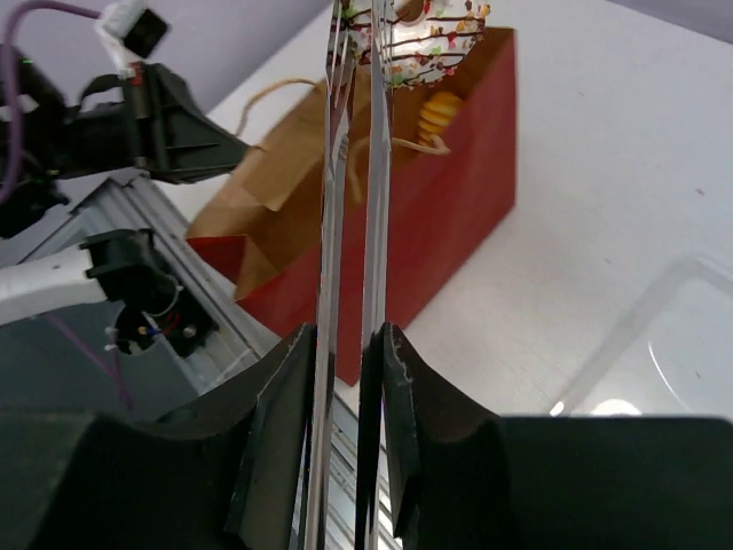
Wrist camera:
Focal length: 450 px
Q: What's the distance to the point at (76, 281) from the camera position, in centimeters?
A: about 52.9 cm
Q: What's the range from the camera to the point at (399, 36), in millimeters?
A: about 168 mm
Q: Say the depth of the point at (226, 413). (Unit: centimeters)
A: about 7.5 cm
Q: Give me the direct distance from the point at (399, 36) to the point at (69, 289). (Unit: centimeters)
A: about 52.7 cm
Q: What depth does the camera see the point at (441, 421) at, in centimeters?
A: about 7.2 cm
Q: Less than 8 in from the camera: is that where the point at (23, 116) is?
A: no
